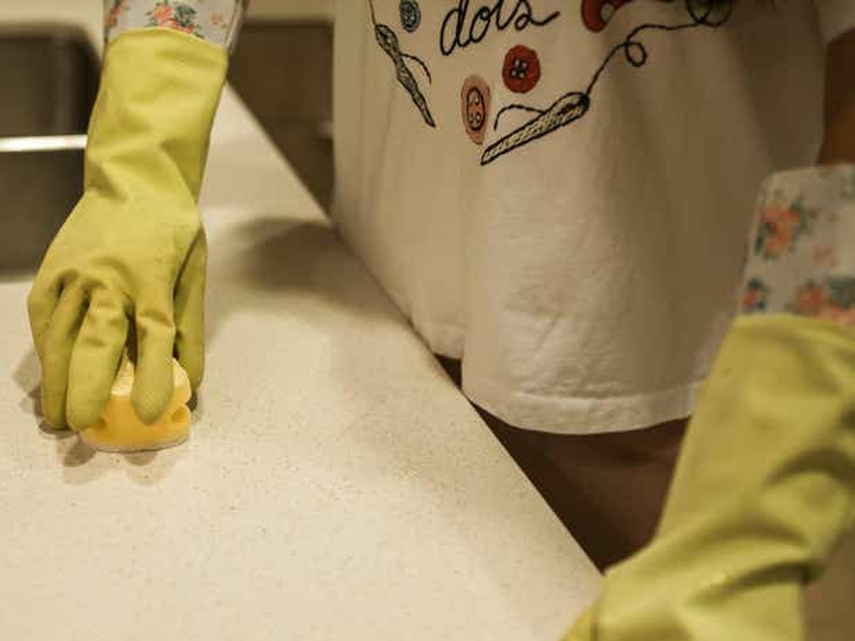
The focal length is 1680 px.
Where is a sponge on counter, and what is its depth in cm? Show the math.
Pixel: (131, 426)
Edge pixels: (81, 437), (189, 399)
Apparent span = √((189 − 81)² + (437 − 399)²) = 114 px
Actual span ≈ 7.2 cm
Distance = focal length × actual span ÷ apparent span = 1680 × 7.2 ÷ 114 = 106.1 cm
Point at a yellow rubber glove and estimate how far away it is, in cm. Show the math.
Pixel: (131, 234)
Edge pixels: (89, 426), (173, 31)
Apparent span = √((173 − 89)² + (426 − 31)²) = 404 px
Actual span ≈ 26.3 cm
Distance = focal length × actual span ÷ apparent span = 1680 × 26.3 ÷ 404 = 109.4 cm
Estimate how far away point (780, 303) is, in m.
0.888
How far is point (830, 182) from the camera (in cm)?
87.4
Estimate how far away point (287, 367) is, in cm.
115.4
